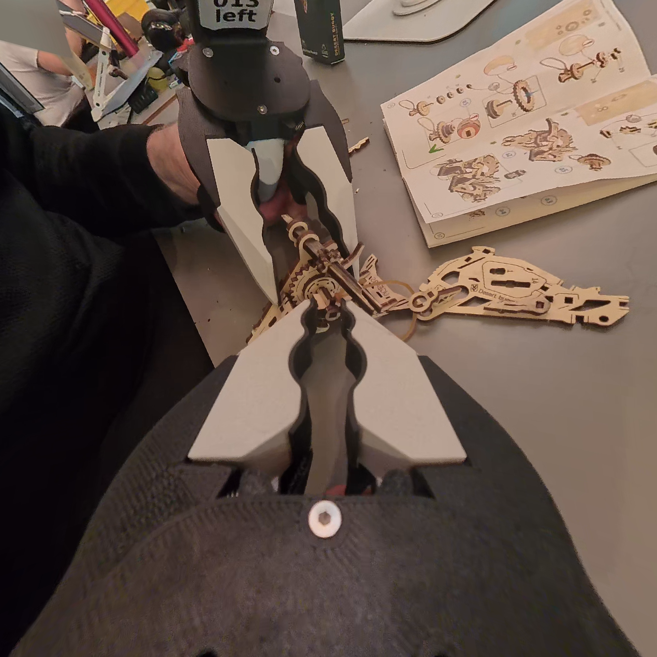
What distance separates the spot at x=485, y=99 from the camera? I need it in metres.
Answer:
0.214 m
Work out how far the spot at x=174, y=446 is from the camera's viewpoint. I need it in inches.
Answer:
2.6 in
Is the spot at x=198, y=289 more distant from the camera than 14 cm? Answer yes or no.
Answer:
Yes
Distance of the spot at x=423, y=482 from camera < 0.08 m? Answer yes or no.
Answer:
Yes
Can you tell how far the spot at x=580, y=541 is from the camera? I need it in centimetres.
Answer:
10.6 cm
